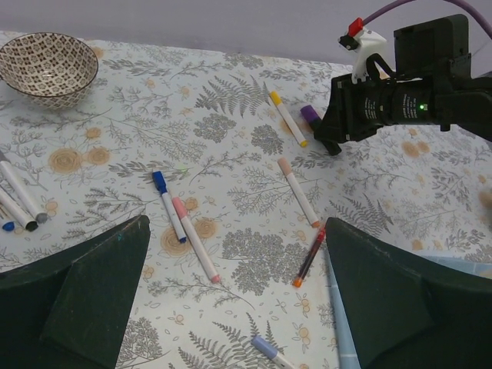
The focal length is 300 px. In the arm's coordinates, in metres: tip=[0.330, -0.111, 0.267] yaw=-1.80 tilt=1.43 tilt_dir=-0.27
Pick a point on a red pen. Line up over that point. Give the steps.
Red pen: at (313, 251)
Where the gripper would land: (177, 307)
Error right in the picture ≈ 0.180 m
Error up in the picture ≈ 0.081 m
Picture right, in the arm's axes = (cos(yaw), sin(yaw)) = (cos(-1.80), sin(-1.80)) = (-0.227, -0.974)
Picture up, in the arm's axes = (-sin(yaw), cos(yaw)) = (0.974, -0.227)
Move = error right × picture right + error up × picture up = 0.180 × (-0.227, -0.974) + 0.081 × (0.974, -0.227) = (0.038, -0.194) m
Target = tip + move = (0.330, -0.111) + (0.038, -0.194) = (0.368, -0.305) m
Length of the move = √(0.038² + (-0.194)²) = 0.198 m
Lined up already (within 0.02 m)? 0.198 ≥ 0.02, so no
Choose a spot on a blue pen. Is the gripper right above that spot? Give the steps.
Blue pen: at (157, 177)
Where the gripper would land: (177, 307)
Error right in the picture ≈ -0.046 m
Error up in the picture ≈ 0.160 m
Picture right, in the arm's axes = (cos(yaw), sin(yaw)) = (cos(-1.80), sin(-1.80)) = (-0.227, -0.974)
Picture up, in the arm's axes = (-sin(yaw), cos(yaw)) = (0.974, -0.227)
Move = error right × picture right + error up × picture up = -0.046 × (-0.227, -0.974) + 0.160 × (0.974, -0.227) = (0.166, 0.008) m
Target = tip + move = (0.330, -0.111) + (0.166, 0.008) = (0.496, -0.103) m
Length of the move = √(0.166² + 0.008²) = 0.166 m
Lined up (within 0.02 m)? 0.166 ≥ 0.02, so no
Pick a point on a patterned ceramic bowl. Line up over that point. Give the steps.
Patterned ceramic bowl: at (50, 67)
Where the gripper would land: (177, 307)
Error right in the picture ≈ -0.221 m
Error up in the picture ≈ 0.308 m
Picture right, in the arm's axes = (cos(yaw), sin(yaw)) = (cos(-1.80), sin(-1.80)) = (-0.227, -0.974)
Picture up, in the arm's axes = (-sin(yaw), cos(yaw)) = (0.974, -0.227)
Move = error right × picture right + error up × picture up = -0.221 × (-0.227, -0.974) + 0.308 × (0.974, -0.227) = (0.350, 0.145) m
Target = tip + move = (0.330, -0.111) + (0.350, 0.145) = (0.680, 0.034) m
Length of the move = √(0.350² + 0.145²) = 0.379 m
Lined up already (within 0.02 m)? 0.379 ≥ 0.02, so no
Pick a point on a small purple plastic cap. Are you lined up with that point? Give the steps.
Small purple plastic cap: at (308, 111)
Where the gripper would land: (177, 307)
Error right in the picture ≈ 0.196 m
Error up in the picture ≈ 0.341 m
Picture right, in the arm's axes = (cos(yaw), sin(yaw)) = (cos(-1.80), sin(-1.80)) = (-0.227, -0.974)
Picture up, in the arm's axes = (-sin(yaw), cos(yaw)) = (0.974, -0.227)
Move = error right × picture right + error up × picture up = 0.196 × (-0.227, -0.974) + 0.341 × (0.974, -0.227) = (0.288, -0.268) m
Target = tip + move = (0.330, -0.111) + (0.288, -0.268) = (0.618, -0.379) m
Length of the move = √(0.288² + (-0.268)²) = 0.393 m
Lined up (within 0.02 m)? 0.393 ≥ 0.02, so no
